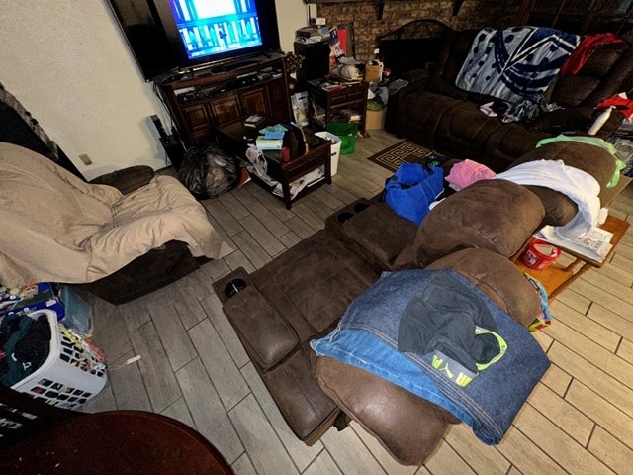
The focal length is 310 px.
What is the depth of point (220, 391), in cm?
179.6
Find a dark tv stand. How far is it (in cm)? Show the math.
Pixel: (227, 96)
Edges: (170, 112), (287, 79)
Size in the image = √((287 − 170)² + (112 − 79)²) = 122 px
True size ≈ 127.4 cm
Distance = focal length × true size / size in the image = 310 × 127.4 / 122 = 323.7 cm
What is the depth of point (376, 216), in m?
1.926
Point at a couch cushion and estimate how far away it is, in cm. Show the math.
Pixel: (476, 223)
Edges: (395, 262), (539, 201)
Size in the image = √((539 − 395)² + (262 − 201)²) = 156 px
True size ≈ 64.0 cm
Distance = focal length × true size / size in the image = 310 × 64.0 / 156 = 127.2 cm
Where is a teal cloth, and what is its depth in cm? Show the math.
Pixel: (594, 143)
Edges: (542, 139), (625, 167)
Size in the image = √((625 − 542)² + (167 − 139)²) = 88 px
True size ≈ 48.8 cm
Distance = focal length × true size / size in the image = 310 × 48.8 / 88 = 171.9 cm
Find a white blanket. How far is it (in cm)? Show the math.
Pixel: (561, 183)
Edges: (517, 165), (599, 202)
Size in the image = √((599 − 517)² + (202 − 165)²) = 90 px
True size ≈ 41.6 cm
Distance = focal length × true size / size in the image = 310 × 41.6 / 90 = 143.3 cm
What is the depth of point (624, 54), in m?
2.625
